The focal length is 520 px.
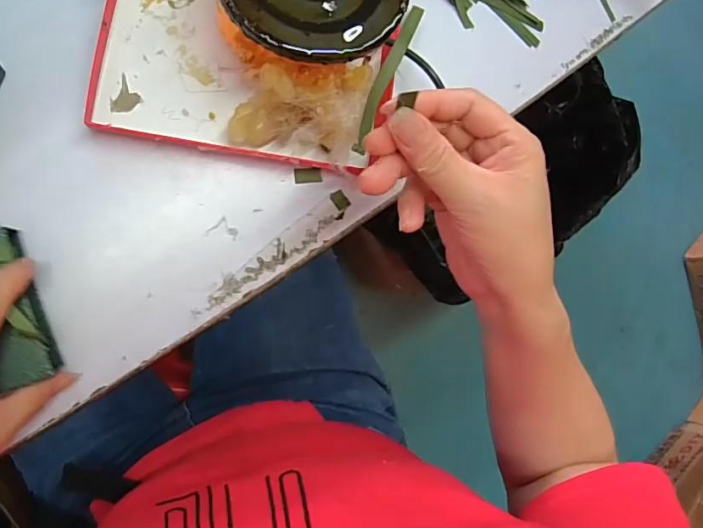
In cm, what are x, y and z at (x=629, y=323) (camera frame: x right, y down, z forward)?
(81.9, 17.9, 135.8)

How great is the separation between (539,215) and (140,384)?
0.407 m

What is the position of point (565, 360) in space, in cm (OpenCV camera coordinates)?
(13.2, 5.9, 29.6)

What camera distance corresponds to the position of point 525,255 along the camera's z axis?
0.836ft

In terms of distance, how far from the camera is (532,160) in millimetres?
252

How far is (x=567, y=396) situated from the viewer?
12.11 inches

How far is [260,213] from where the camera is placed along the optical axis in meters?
0.334

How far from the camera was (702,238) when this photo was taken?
1.427 m

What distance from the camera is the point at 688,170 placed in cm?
149.3

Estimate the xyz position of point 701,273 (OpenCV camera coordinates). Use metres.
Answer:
(1.134, 0.048, 1.393)

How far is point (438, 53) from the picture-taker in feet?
1.244

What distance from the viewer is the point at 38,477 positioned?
407 millimetres

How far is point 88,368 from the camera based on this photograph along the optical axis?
0.969 ft

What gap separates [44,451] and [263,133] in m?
0.359
